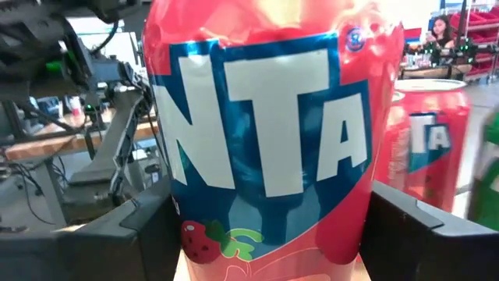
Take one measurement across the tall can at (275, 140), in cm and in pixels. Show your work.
Real span ≈ 5.7 cm
Endpoints: (164, 140), (380, 140)
Span in pixels = 380 − 164 = 216 px
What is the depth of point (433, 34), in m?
3.23
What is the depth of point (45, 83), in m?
0.29
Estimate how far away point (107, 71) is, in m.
0.41
